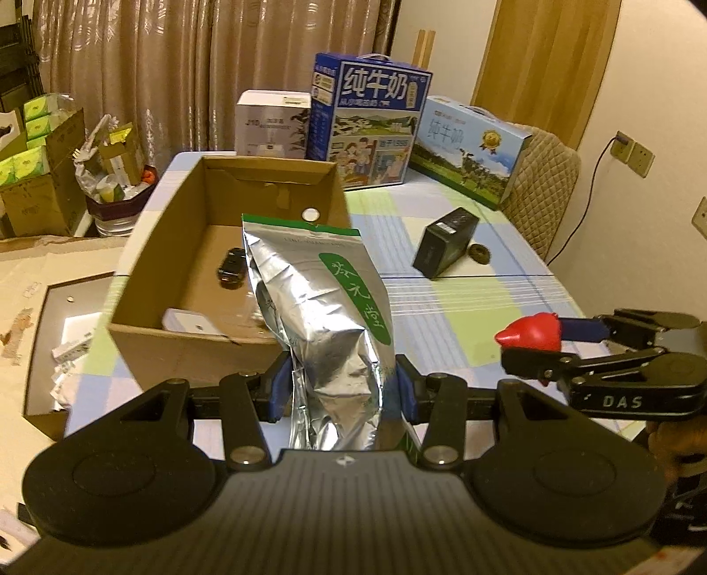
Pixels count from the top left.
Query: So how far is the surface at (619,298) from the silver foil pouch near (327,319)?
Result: ~1.126 m.
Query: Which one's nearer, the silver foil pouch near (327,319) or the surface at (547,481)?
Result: The surface at (547,481).
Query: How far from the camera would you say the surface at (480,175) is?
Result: ~0.725 m.
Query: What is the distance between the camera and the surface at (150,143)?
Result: ~1.395 m.
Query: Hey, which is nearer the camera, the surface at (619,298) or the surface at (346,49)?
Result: The surface at (619,298).
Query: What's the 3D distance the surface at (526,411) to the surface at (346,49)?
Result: ~1.647 m.
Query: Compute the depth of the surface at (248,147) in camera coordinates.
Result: ~0.569 m.
